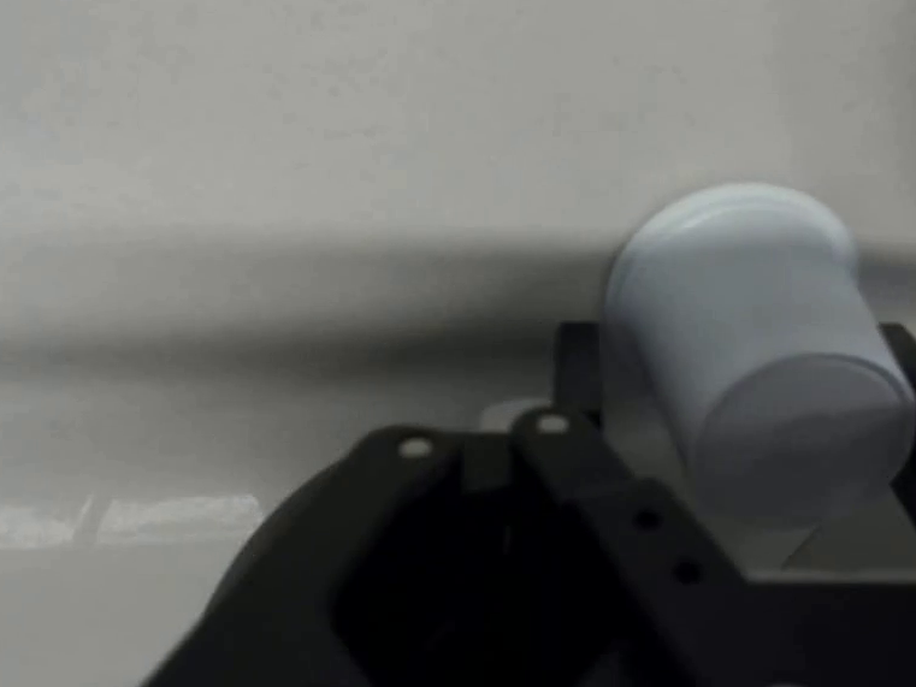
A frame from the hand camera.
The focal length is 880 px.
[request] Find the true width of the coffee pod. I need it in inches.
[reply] 1.6 inches.
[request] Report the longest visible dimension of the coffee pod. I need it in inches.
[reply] 2.4 inches.
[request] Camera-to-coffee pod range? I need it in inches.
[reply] 5.4 inches.
